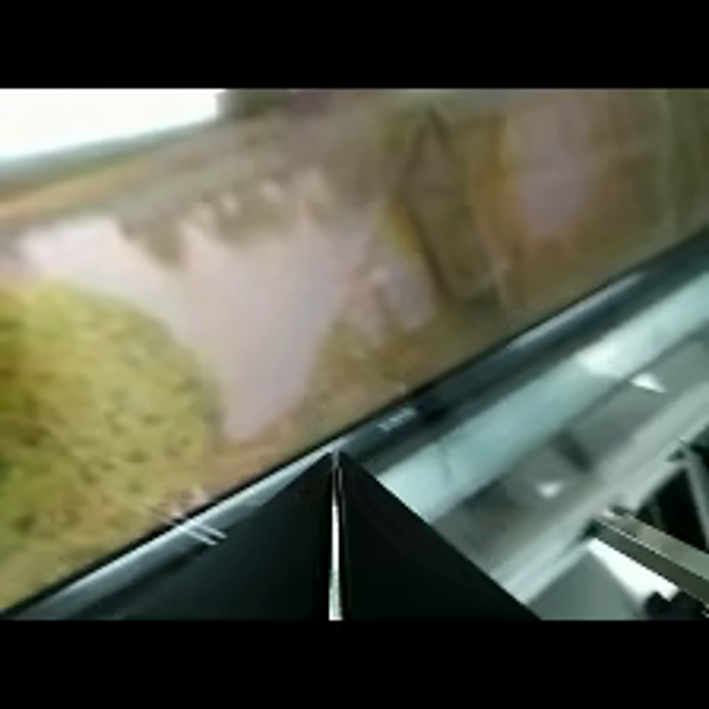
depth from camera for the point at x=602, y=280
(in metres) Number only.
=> 0.59
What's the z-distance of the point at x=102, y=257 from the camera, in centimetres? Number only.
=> 36
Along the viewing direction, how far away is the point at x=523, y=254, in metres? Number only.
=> 0.53
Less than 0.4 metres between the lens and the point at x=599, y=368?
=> No
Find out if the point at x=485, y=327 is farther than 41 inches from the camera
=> No
